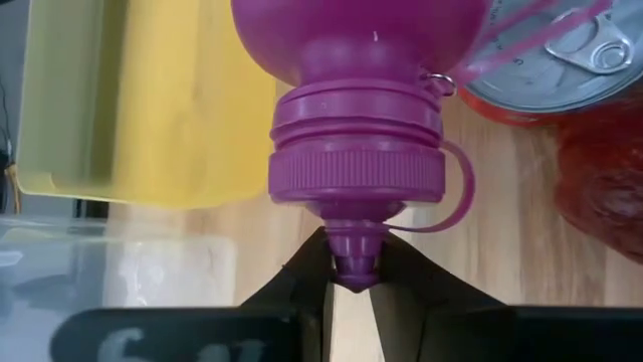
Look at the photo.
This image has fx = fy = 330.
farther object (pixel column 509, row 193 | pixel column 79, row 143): pixel column 79, row 143
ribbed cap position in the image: column 358, row 176
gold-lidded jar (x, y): not in view
